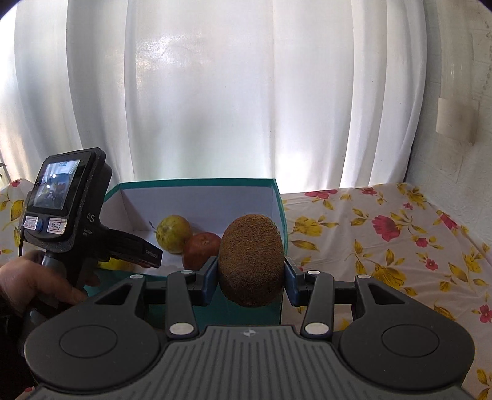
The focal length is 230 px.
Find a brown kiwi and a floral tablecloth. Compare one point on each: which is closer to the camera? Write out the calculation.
Brown kiwi: at (251, 260), depth ~ 11.0 cm
Floral tablecloth: at (384, 240), depth ~ 38.3 cm
Compare the depths: 11.0 < 38.3
Closer to the camera: brown kiwi
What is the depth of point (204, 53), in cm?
36.1
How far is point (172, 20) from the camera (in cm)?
30.9
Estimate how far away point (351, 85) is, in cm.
40.9
